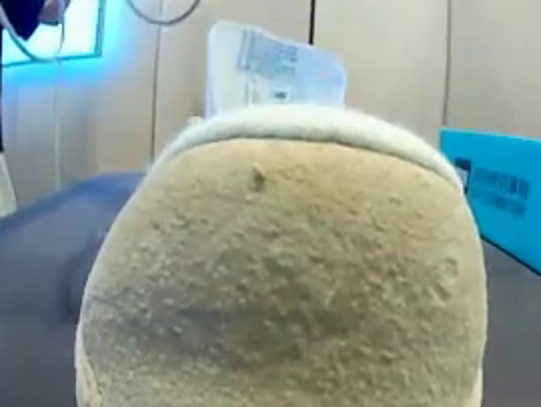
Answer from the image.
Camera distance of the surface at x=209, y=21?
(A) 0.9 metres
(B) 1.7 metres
B
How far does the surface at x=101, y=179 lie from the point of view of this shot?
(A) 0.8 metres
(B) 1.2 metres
A
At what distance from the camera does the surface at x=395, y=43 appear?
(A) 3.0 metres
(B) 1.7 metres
B
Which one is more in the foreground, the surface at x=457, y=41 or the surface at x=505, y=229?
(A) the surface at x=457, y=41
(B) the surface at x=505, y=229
B
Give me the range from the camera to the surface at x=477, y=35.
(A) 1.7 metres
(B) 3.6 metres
A
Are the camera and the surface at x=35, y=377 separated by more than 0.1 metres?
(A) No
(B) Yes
B
